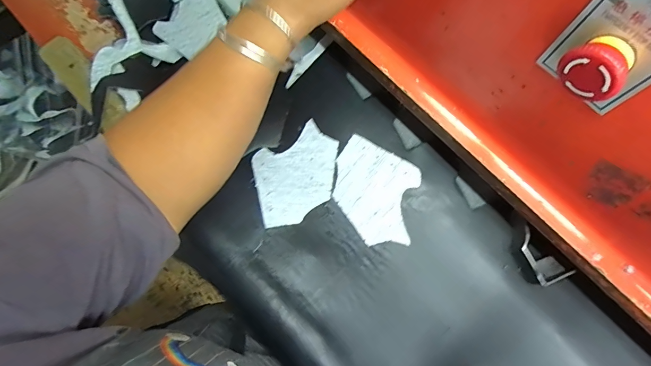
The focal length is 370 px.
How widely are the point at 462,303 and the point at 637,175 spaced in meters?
0.21

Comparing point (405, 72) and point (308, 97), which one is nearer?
point (405, 72)

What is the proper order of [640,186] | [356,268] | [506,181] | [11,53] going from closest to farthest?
[640,186]
[506,181]
[356,268]
[11,53]

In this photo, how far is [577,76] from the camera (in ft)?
0.77

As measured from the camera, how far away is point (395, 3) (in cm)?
50.3

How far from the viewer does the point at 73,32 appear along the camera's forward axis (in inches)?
20.71

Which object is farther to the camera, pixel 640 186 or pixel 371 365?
pixel 371 365

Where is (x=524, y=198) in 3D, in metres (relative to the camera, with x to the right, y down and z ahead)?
(0.205, 0.016, 0.380)

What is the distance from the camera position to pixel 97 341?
0.22 metres

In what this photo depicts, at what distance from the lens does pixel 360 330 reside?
0.41 m

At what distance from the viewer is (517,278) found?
1.395ft

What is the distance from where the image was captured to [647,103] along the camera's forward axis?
23.8 centimetres

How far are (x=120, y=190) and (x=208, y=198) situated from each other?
0.285ft

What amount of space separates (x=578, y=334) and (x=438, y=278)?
0.527 feet

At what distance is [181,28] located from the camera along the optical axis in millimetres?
545

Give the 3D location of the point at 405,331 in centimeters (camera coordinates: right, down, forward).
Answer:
(8.9, 16.6, 41.2)

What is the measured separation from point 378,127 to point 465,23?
0.637 feet

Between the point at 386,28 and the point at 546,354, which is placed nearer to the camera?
the point at 546,354

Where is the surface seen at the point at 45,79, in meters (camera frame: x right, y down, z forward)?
(-0.611, -0.226, 0.808)

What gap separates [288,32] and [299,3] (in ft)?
0.07

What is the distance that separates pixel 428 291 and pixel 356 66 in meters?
0.30

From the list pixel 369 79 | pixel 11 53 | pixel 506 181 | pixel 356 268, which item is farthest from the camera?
pixel 11 53

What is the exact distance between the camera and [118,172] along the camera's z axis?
0.28m
